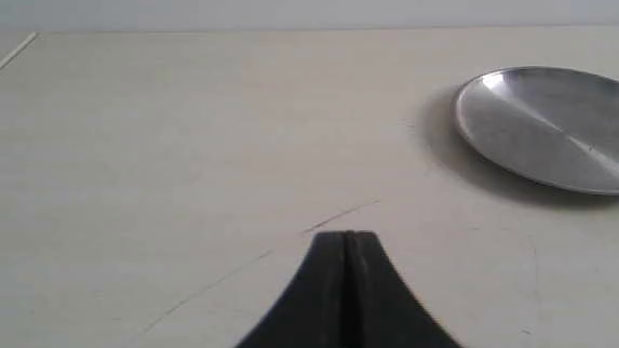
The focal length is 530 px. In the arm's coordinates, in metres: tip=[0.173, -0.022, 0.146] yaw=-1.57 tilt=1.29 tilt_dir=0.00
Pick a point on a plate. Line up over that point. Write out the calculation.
Plate: at (572, 128)
Where the gripper would land: below the image
Gap right in the image ≈ 0.203 m
Gap up in the image ≈ 0.311 m
Image right, in the arm's axes = (cos(yaw), sin(yaw)) = (cos(-1.57), sin(-1.57)) = (0.001, -1.000)
Image up, in the arm's axes = (-sin(yaw), cos(yaw)) = (1.000, 0.001)
Move = gap right × image right + gap up × image up = 0.203 × (0.001, -1.000) + 0.311 × (1.000, 0.001) = (0.311, -0.203) m
Target = tip + move = (0.173, -0.022) + (0.311, -0.203) = (0.484, -0.225) m
Length of the move = √(0.311² + (-0.203)²) = 0.371 m
Lined up before moving (within 0.02 m)? 0.371 ≥ 0.02, so no
